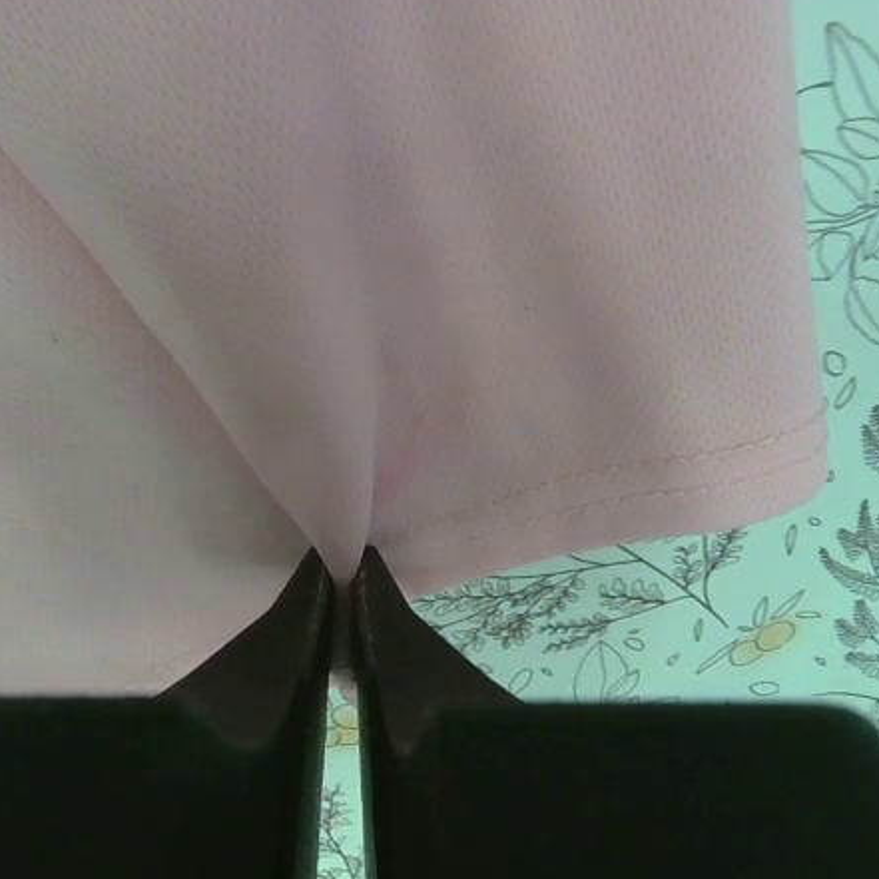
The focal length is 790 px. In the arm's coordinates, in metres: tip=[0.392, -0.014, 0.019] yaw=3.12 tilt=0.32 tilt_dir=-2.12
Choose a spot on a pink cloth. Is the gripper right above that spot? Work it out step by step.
Pink cloth: at (134, 286)
Going straight down, the gripper lands at: (338, 542)
Offset right in the image ≈ -0.030 m
Offset up in the image ≈ 0.055 m
Image right, in the arm's axes = (cos(yaw), sin(yaw)) = (cos(3.12), sin(3.12)) = (-1.000, 0.022)
Image up, in the arm's axes = (-sin(yaw), cos(yaw)) = (-0.022, -1.000)
Move = offset right · image right + offset up · image up = -0.030 · (-1.000, 0.022) + 0.055 · (-0.022, -1.000) = (0.029, -0.056) m
Target = tip + move = (0.392, -0.014) + (0.029, -0.056) = (0.421, -0.070) m
Length of the move = √(0.029² + (-0.056)²) = 0.063 m
Lined up (within 0.02 m)? 0.063 ≥ 0.02, so no
